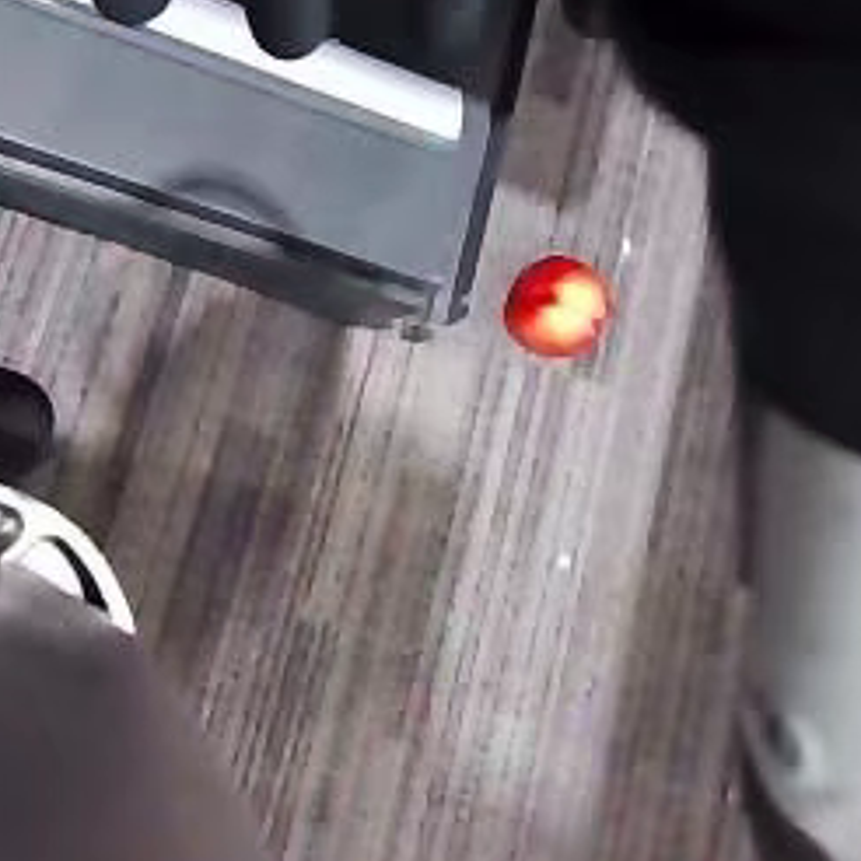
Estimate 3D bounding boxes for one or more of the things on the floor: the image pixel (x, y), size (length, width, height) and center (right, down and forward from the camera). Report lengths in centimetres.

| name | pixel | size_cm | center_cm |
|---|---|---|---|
| red ball | [558, 306] | [5.5, 5.1, 4.9] | [7.1, -7.1, 61.8] |

